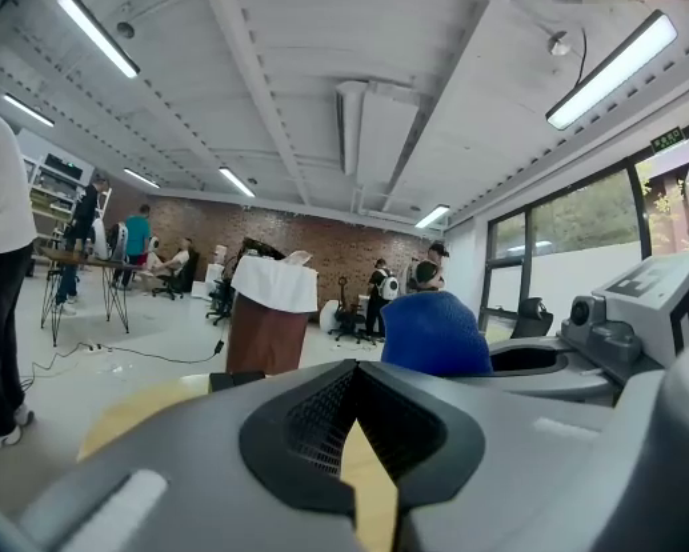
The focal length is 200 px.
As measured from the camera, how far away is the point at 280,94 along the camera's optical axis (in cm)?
172.4

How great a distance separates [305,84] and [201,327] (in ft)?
11.029

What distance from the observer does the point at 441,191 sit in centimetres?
315.0

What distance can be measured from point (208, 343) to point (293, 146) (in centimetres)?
304.4

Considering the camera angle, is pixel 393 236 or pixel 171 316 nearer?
pixel 171 316

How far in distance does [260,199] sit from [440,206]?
4097mm

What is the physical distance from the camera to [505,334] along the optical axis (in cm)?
249.6

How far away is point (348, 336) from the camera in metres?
3.730

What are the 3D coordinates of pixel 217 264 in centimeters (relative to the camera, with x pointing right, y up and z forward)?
(-291.5, 23.3, 421.5)

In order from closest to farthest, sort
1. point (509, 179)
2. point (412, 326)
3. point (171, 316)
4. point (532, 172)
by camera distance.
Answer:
point (412, 326), point (532, 172), point (509, 179), point (171, 316)

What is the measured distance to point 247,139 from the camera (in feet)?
8.622

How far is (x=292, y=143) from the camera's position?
267.5cm

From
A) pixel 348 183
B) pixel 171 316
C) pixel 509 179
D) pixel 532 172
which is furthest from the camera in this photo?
pixel 348 183

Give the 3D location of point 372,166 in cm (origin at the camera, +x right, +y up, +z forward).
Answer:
(35.9, 144.0, 238.9)

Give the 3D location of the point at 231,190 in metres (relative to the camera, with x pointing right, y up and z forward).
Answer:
(-2.823, 2.090, 4.362)

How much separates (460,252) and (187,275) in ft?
19.521

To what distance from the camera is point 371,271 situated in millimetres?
4562

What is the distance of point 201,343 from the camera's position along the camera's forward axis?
2.128m

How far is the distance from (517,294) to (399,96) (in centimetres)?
298.5

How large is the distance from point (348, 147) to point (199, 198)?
4584 millimetres

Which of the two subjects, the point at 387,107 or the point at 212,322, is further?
the point at 212,322

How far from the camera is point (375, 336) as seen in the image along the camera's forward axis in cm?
374.4

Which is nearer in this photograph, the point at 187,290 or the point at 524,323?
the point at 524,323
